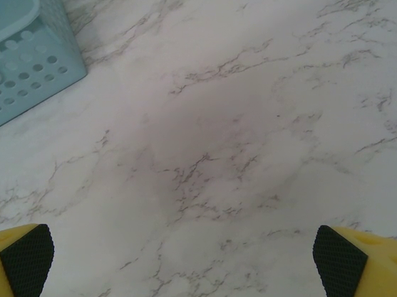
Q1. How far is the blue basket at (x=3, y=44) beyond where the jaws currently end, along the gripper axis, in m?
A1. about 0.148 m

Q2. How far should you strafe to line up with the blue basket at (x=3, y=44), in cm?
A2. left 13.5 cm

